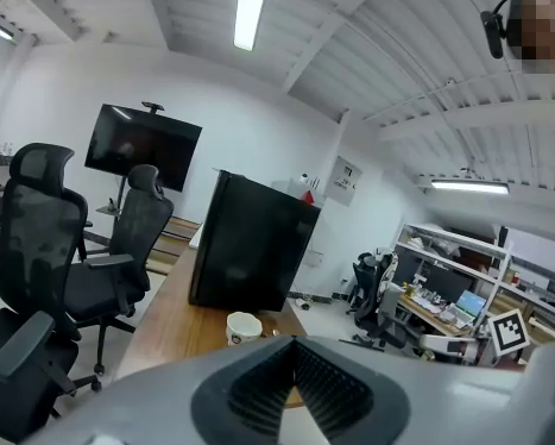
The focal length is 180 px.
does the spot at (x=314, y=270) sit closer to the lens than the cup at pixel (x=244, y=326) does
Options: No | Yes
Answer: No
i need the depth for the spot at (x=428, y=105)
Options: 227 centimeters | 101 centimeters | 152 centimeters | 67 centimeters
Answer: 152 centimeters
The spot at (x=344, y=280) or the spot at (x=275, y=176): which one is nearer the camera?
Options: the spot at (x=275, y=176) | the spot at (x=344, y=280)
Answer: the spot at (x=275, y=176)
Estimate the true distance between the spot at (x=428, y=105) and the cup at pixel (x=244, y=326).
Options: 268 centimeters | 162 centimeters | 98 centimeters
Answer: 268 centimeters
Determine the distance from the spot at (x=275, y=176) to the spot at (x=454, y=265).
Options: 141 centimeters | 68 centimeters | 33 centimeters | 293 centimeters
Answer: 293 centimeters
Please report the distance between the lens and the spot at (x=328, y=164).
Options: 80 centimeters | 237 centimeters | 138 centimeters
Answer: 237 centimeters
What distance separates the spot at (x=140, y=332) from the camera?
Options: 20 centimeters | 11 centimeters | 37 centimeters
Answer: 37 centimeters
i need the depth for the spot at (x=454, y=265)
Options: 117 centimeters | 533 centimeters | 194 centimeters | 321 centimeters
Answer: 194 centimeters
